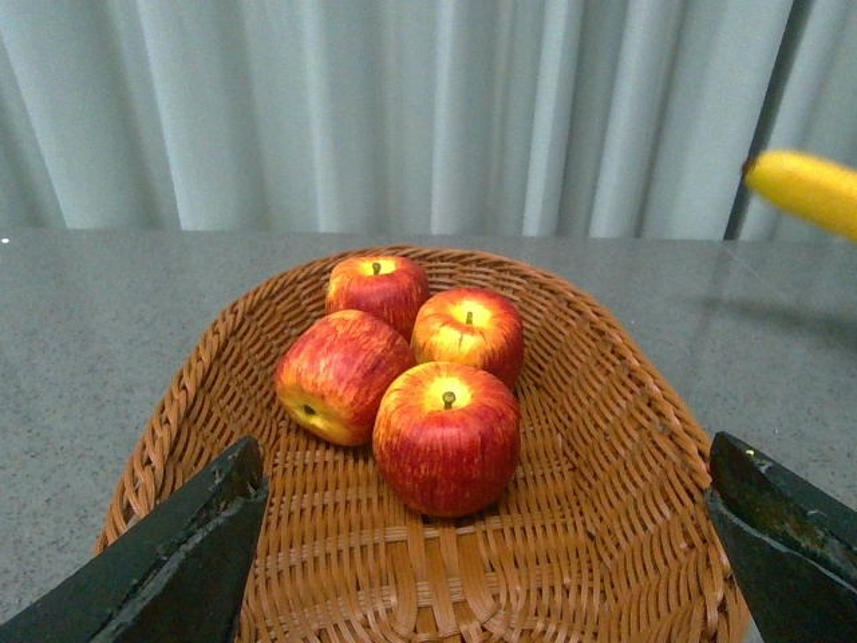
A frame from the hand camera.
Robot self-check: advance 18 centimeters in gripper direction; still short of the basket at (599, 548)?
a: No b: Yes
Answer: a
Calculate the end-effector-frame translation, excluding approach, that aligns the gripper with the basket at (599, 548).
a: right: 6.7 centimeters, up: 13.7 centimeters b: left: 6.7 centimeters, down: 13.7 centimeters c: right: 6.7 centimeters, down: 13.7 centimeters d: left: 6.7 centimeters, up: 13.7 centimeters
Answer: c
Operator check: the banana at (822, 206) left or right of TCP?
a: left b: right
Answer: b
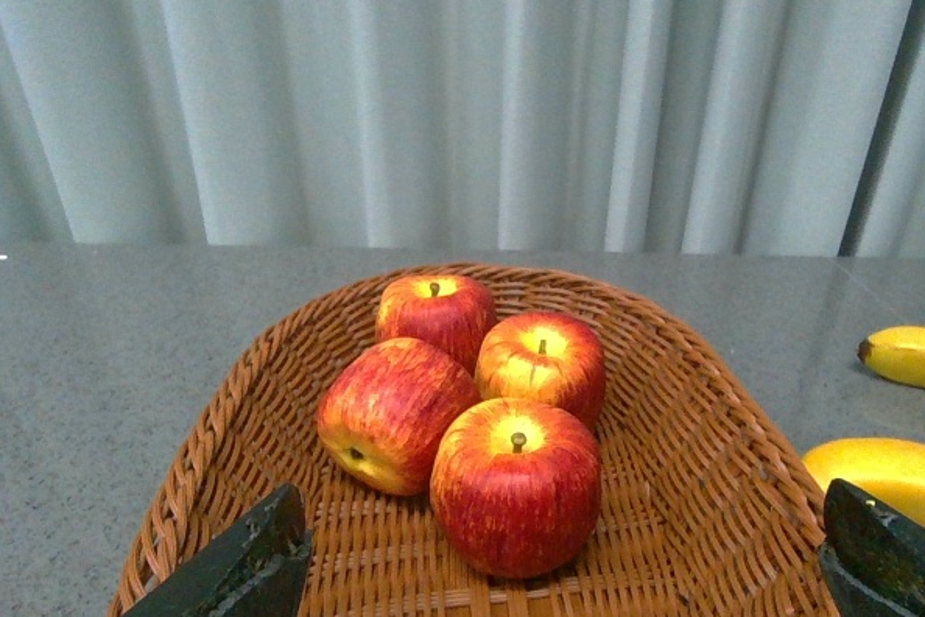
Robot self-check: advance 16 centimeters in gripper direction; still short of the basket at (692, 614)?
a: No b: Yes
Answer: a
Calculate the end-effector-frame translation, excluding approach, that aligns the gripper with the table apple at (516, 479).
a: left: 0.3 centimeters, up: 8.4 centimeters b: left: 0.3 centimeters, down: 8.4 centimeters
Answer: b
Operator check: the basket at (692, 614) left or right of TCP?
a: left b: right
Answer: b
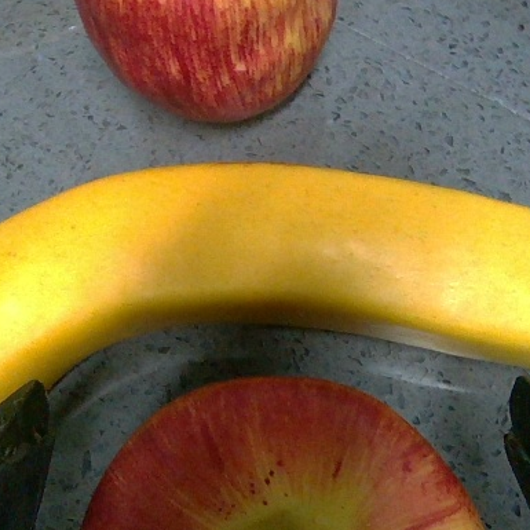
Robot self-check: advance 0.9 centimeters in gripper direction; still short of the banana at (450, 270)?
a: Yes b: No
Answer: a
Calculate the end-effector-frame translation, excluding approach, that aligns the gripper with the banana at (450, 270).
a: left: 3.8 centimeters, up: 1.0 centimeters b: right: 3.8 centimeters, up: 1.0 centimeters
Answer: b
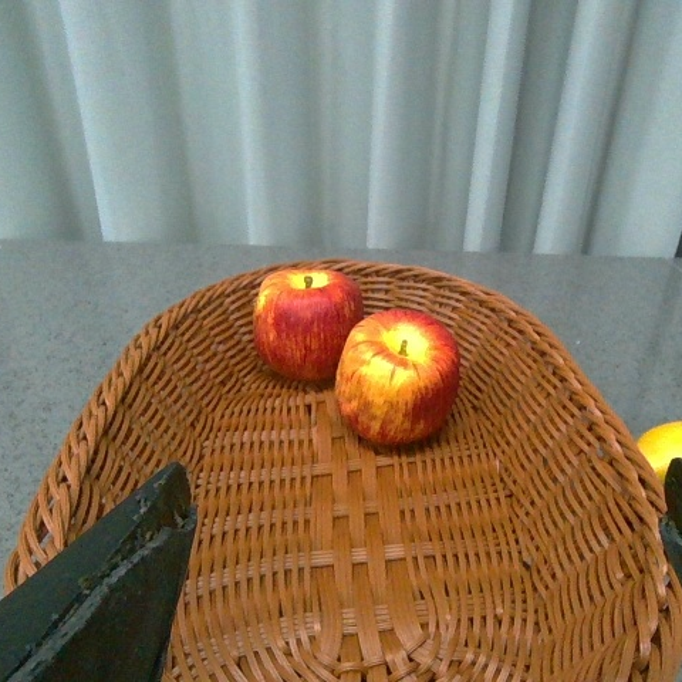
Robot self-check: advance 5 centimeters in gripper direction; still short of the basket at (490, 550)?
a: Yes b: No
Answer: a
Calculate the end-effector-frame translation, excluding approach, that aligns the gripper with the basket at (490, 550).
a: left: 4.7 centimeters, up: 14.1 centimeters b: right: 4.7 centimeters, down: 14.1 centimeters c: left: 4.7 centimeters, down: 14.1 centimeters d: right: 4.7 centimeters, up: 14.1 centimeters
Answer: b
